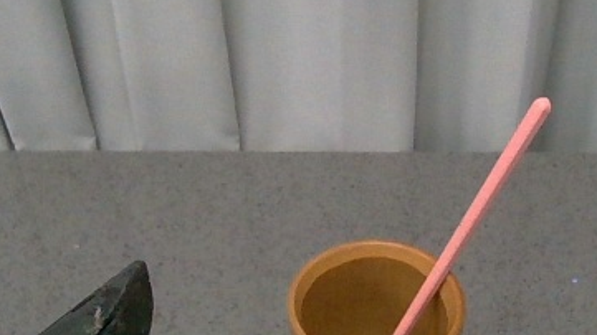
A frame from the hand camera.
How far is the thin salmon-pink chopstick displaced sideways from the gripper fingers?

right: 7 centimeters

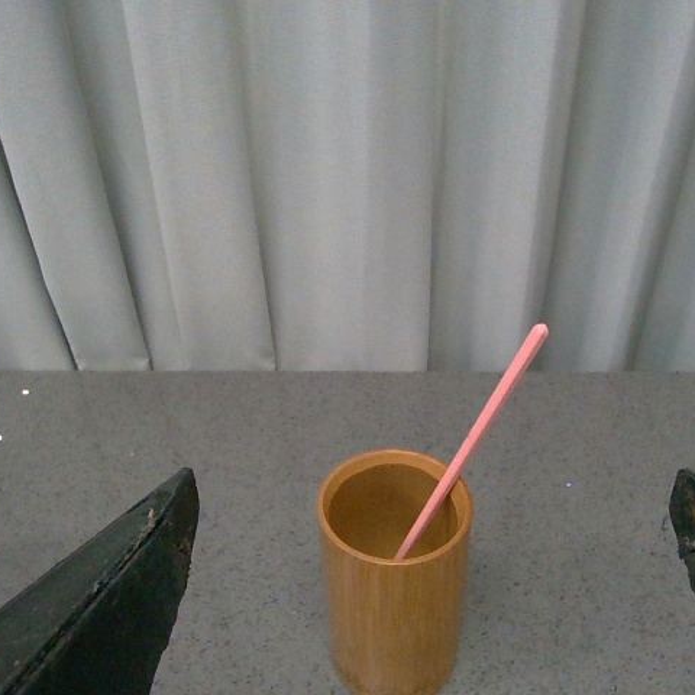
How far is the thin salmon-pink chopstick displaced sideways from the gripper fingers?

right: 7 centimeters

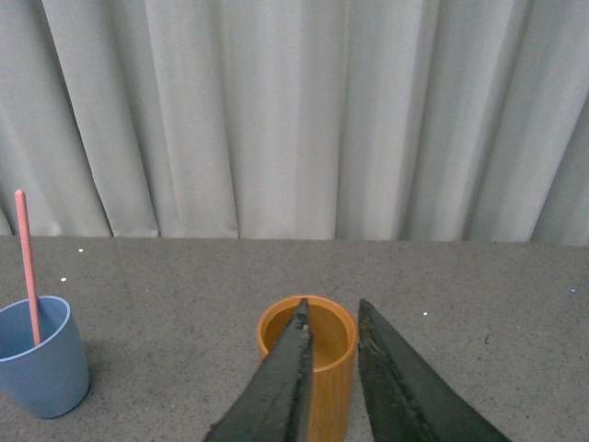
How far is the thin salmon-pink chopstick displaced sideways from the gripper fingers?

left: 25 centimeters

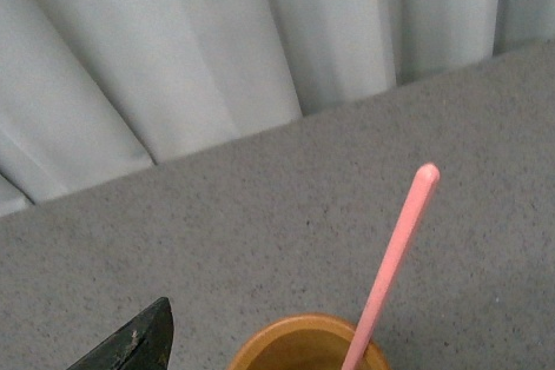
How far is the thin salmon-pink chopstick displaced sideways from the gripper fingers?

right: 3 centimeters

